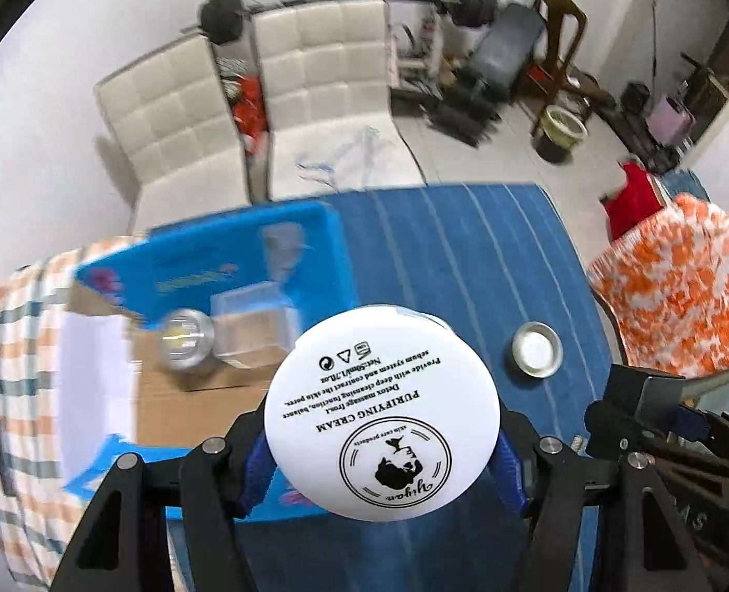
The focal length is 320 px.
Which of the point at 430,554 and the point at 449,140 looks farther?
the point at 449,140

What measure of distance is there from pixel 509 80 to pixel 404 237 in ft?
4.756

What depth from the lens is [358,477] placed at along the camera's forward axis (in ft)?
0.275

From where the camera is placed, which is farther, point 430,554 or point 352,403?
point 430,554

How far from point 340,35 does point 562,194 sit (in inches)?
52.17

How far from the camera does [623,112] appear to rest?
1687mm

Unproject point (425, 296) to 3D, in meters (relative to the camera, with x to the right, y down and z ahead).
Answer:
(0.073, 0.001, 0.379)

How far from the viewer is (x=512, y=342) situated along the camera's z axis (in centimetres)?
35.7

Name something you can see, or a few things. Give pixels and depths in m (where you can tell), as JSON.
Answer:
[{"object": "blue cardboard box", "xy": [232, 266], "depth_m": 0.309}, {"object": "clear plastic container", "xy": [253, 323]}, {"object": "checked orange-and-blue towel", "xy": [19, 370]}, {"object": "white cream jar", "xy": [383, 412], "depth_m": 0.084}]

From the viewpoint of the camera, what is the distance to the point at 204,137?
85.3 centimetres

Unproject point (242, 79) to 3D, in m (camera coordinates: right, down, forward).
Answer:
(-0.658, -1.138, 1.314)

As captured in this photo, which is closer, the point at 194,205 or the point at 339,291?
the point at 339,291

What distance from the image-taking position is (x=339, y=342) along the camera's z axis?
3.35 inches

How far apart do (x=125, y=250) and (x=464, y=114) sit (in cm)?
160.8

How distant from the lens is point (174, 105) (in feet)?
2.356

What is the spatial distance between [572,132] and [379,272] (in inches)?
62.38

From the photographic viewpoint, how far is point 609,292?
2.164 ft

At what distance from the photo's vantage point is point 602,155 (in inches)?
61.64
